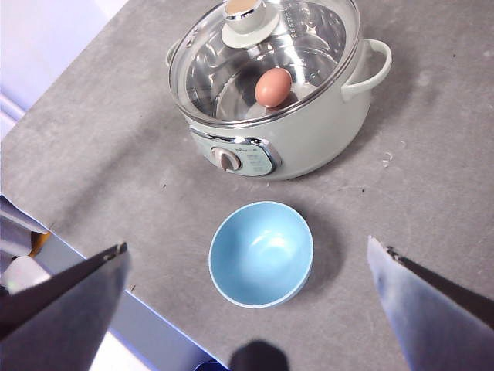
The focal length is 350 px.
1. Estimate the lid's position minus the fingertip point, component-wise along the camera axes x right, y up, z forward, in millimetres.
72, 230, 355
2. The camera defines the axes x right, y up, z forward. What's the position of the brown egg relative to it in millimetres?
27, 129, 453
